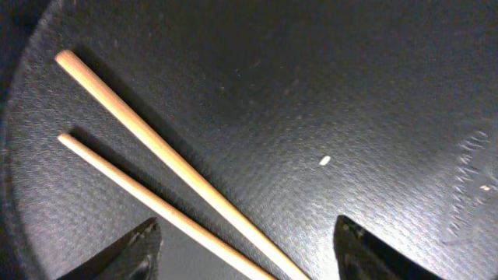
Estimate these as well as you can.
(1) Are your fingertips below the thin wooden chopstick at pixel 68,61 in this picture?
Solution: yes
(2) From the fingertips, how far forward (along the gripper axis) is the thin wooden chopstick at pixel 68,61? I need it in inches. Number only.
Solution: 2.0
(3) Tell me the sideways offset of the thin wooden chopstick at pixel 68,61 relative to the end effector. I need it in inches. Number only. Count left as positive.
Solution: +3.3
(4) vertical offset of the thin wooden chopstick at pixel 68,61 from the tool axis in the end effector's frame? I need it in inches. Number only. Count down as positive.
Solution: -2.1
